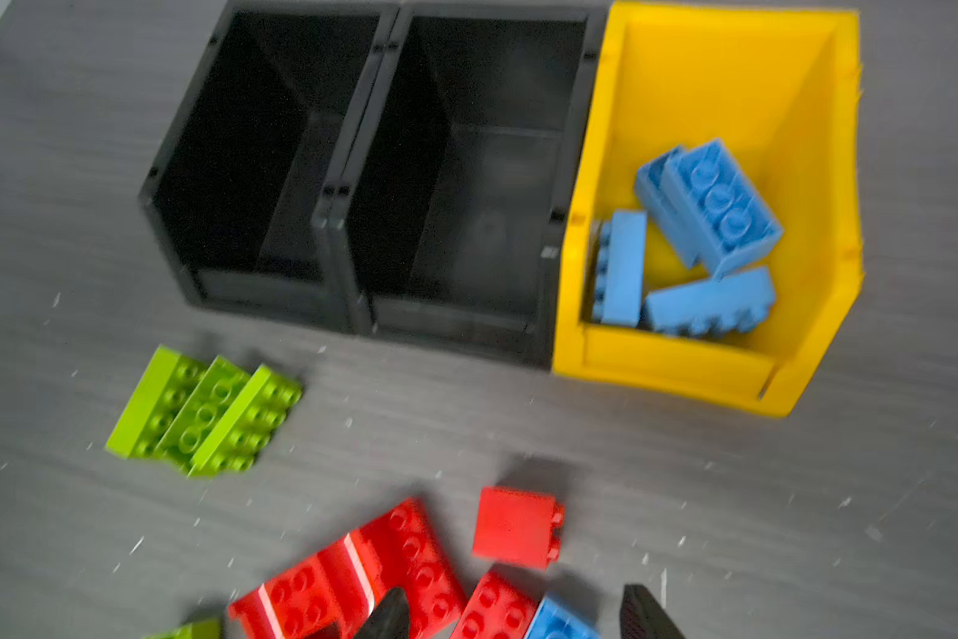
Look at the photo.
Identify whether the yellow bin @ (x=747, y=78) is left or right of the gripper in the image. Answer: Right.
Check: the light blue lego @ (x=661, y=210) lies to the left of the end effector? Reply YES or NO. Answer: NO.
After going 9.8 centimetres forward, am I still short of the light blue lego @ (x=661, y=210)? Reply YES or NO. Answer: YES.
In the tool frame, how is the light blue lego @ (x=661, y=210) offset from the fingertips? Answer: Right: 78 millimetres, up: 58 millimetres, forward: 198 millimetres.
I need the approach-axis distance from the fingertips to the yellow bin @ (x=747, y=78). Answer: ~211 millimetres.
